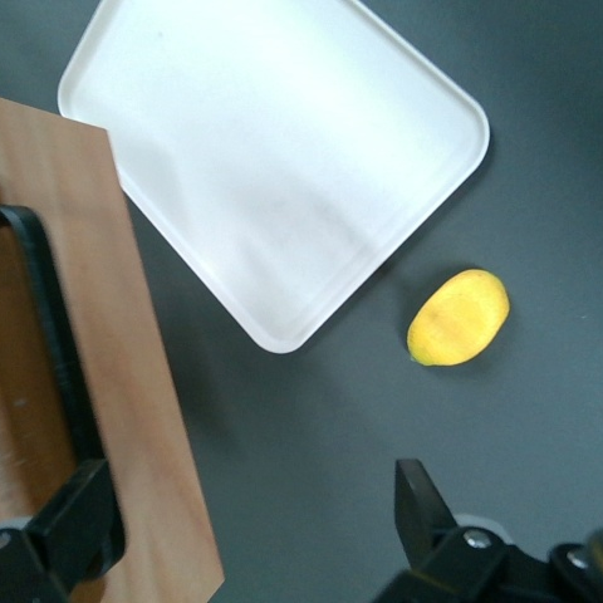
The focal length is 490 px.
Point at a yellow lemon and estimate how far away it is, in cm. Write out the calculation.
Position in the image: (457, 317)
Opposite edges: (418, 362), (500, 280)
Size in the image = √((500 − 418)² + (362 − 280)²) = 116 px
True size ≈ 8.6 cm
Distance from the camera = focal length × true size ÷ size in the image = 490 × 8.6 ÷ 116 = 36.3 cm
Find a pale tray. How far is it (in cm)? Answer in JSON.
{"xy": [273, 151], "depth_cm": 43.4}
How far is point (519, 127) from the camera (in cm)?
35.4
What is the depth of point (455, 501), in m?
0.41
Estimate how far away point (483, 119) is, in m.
0.36
